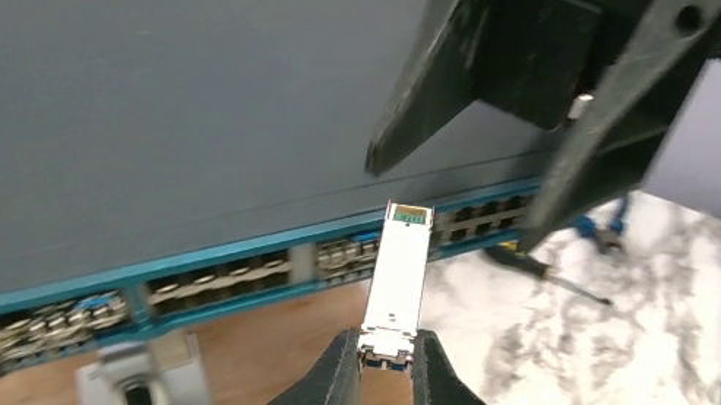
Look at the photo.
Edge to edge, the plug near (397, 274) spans 1.3 centimeters.
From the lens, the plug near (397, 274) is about 15.2 centimeters away.
